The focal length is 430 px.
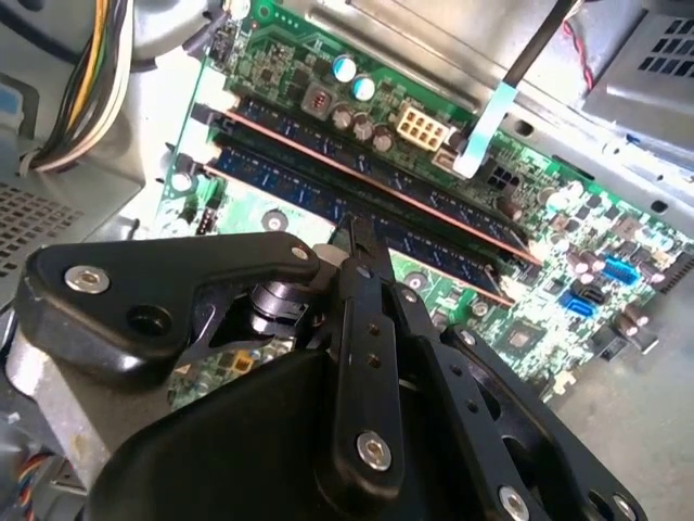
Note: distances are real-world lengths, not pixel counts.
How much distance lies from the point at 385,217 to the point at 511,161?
0.060m

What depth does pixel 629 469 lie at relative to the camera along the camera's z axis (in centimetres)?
21.0

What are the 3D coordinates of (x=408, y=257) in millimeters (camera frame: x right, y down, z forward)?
(25, -1, 171)

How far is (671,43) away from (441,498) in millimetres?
175

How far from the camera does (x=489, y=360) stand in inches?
4.34

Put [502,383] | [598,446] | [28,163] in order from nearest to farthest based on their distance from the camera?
[502,383]
[28,163]
[598,446]

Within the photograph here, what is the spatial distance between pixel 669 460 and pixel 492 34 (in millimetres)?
207

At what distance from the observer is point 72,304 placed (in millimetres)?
63

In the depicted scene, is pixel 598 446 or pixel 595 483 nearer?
pixel 595 483

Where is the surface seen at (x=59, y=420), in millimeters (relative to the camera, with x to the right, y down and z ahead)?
(-43, 24, 64)

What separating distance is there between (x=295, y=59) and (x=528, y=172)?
0.360ft

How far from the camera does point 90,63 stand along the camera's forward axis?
6.28 inches

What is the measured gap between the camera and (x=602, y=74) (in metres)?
0.184

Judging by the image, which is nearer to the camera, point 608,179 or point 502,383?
point 502,383

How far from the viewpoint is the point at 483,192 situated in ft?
0.628

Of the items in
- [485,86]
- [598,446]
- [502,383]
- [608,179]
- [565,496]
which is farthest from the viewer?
[598,446]

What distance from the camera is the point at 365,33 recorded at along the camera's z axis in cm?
16.8

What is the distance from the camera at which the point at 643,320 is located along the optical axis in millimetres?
218

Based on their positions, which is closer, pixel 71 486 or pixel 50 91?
pixel 50 91

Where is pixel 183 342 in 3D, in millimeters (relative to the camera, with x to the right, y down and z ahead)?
(-26, 13, 68)

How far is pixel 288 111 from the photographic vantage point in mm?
170

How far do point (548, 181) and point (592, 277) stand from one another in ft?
0.199
